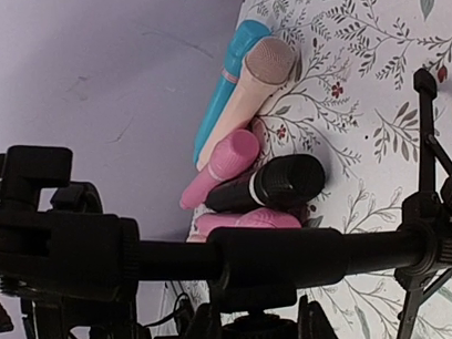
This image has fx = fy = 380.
which way to nudge the arm for the tripod, left or right
Return JSON. -> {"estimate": "left"}
Is the cream microphone at <267, 65> right of the gripper or left of it? Return JSON. -> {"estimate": "right"}
For the tripod, give the up-or-down offset from the gripper's boresight in the wrist image. I need it in centimeters. A rough figure will do. Return JSON. Use signs: + is up. -> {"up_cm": 3}
Robot, how far forward along the gripper's axis is the cream microphone at <267, 65> from your fingertips? I need it in centimeters. A rough figure will do. Return JSON. -> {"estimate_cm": 28}
